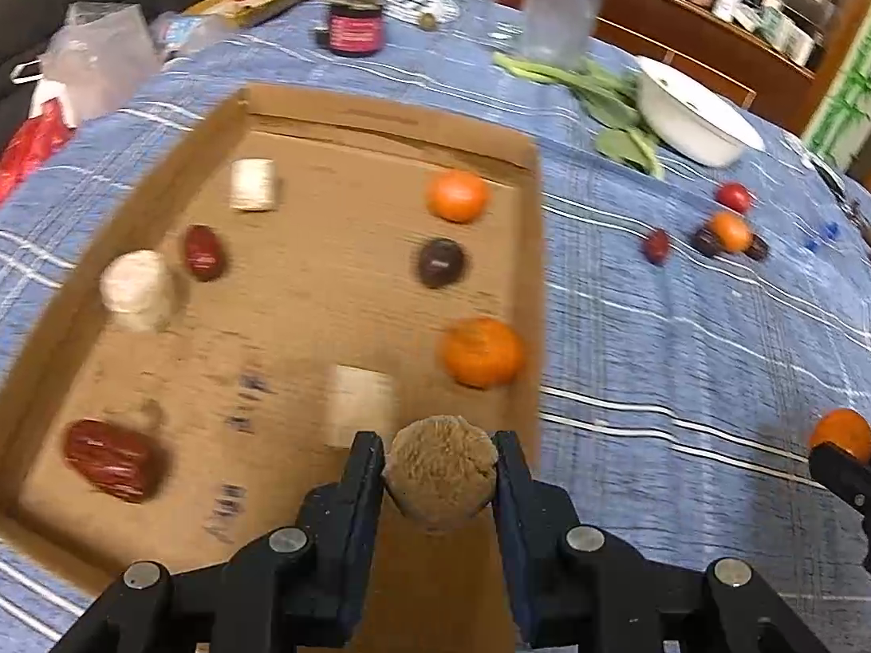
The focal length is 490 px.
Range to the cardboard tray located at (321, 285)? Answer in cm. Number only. 24.0
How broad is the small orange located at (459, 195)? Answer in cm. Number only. 3.5
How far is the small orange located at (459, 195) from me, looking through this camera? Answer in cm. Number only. 27.3
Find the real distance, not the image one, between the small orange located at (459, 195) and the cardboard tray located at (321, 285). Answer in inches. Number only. 3.7
